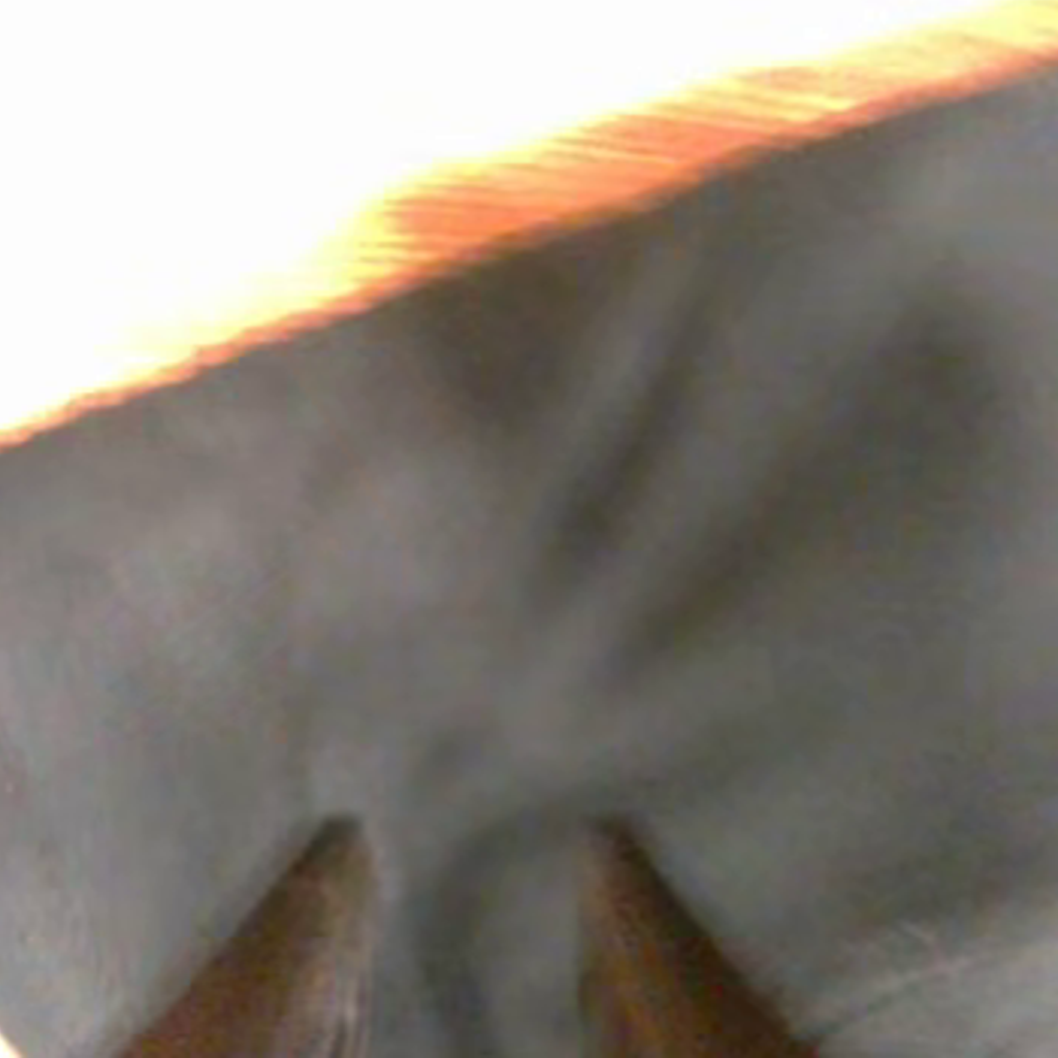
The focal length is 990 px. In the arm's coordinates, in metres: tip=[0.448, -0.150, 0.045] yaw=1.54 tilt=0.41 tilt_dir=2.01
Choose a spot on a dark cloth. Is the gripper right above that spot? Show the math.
Dark cloth: pixel (723, 515)
Where the gripper would land: (313, 608)
Error right in the image ≈ 0.076 m
Error up in the image ≈ 0.010 m
Image right, in the arm's axes = (cos(yaw), sin(yaw)) = (cos(1.54), sin(1.54)) = (0.031, 1.000)
Image up, in the arm's axes = (-sin(yaw), cos(yaw)) = (-1.000, 0.031)
Move = error right * image right + error up * image up = 0.076 * (0.031, 1.000) + 0.010 * (-1.000, 0.031) = (-0.008, 0.076) m
New position = tip + move = (0.448, -0.150) + (-0.008, 0.076) = (0.440, -0.074) m
Length of the move = sqrt((-0.008)^2 + 0.076^2) = 0.076 m
Lined up (within 0.02 m)? 0.076 >= 0.02, so no
